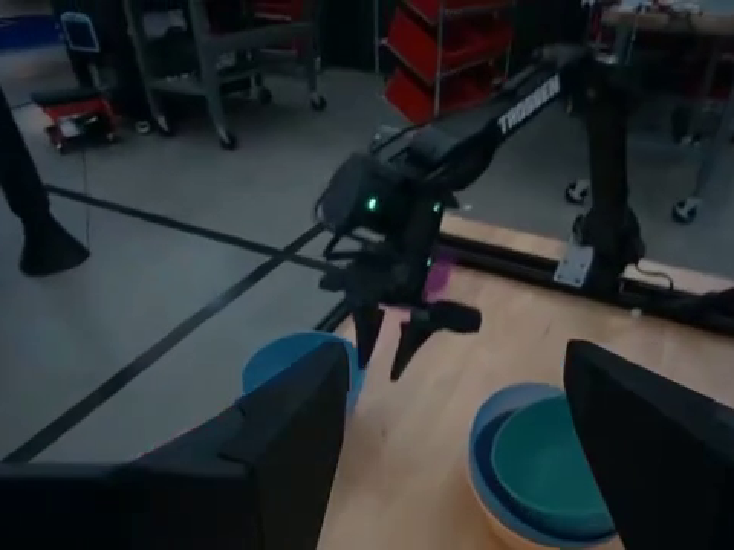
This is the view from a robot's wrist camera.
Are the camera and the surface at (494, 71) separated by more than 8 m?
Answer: no
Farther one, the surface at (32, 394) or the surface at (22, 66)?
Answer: the surface at (22, 66)
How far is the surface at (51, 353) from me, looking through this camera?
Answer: 1.85 m
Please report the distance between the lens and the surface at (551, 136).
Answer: 3.73 m
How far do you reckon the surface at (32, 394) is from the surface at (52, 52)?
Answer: 5.03 m
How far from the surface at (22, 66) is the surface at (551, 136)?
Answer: 4.85 m
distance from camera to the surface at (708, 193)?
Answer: 2.87 m
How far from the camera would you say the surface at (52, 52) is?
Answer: 5.38 m
